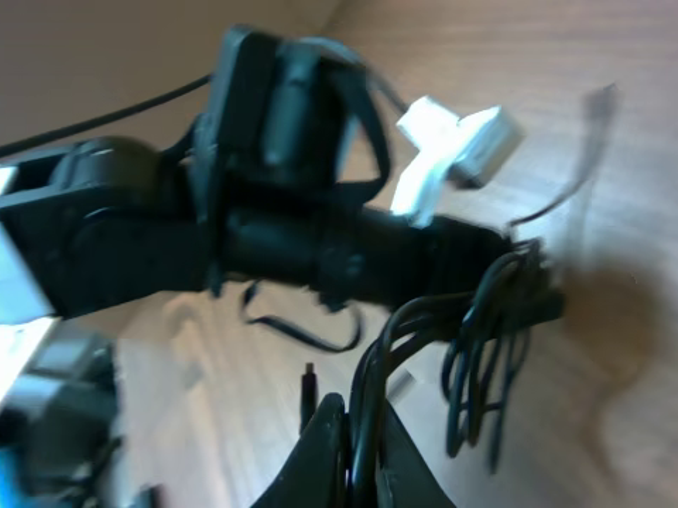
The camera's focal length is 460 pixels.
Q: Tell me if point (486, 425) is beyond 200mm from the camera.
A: yep
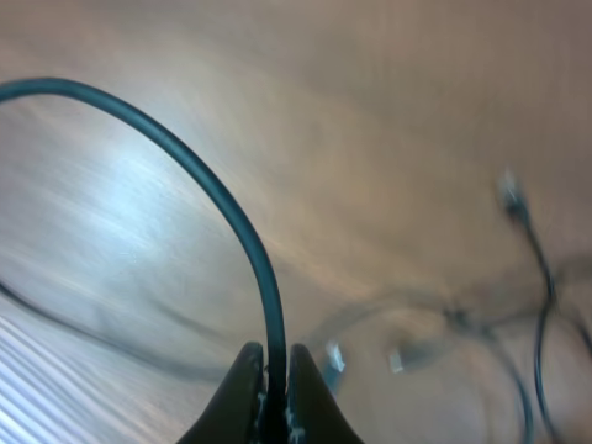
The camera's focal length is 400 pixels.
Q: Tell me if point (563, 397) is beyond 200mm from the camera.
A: yep
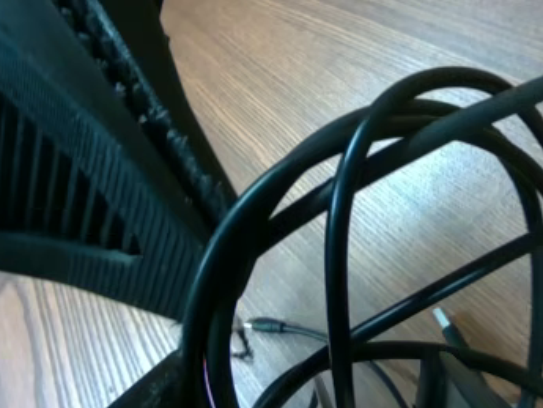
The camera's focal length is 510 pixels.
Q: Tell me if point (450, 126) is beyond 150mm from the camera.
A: nope
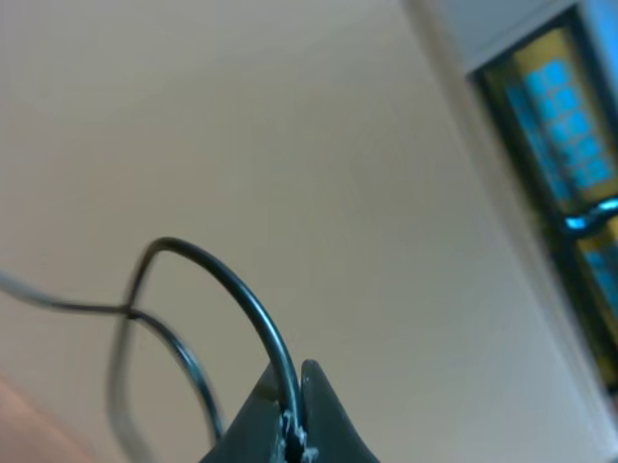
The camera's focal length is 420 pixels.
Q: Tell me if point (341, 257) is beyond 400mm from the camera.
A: yep
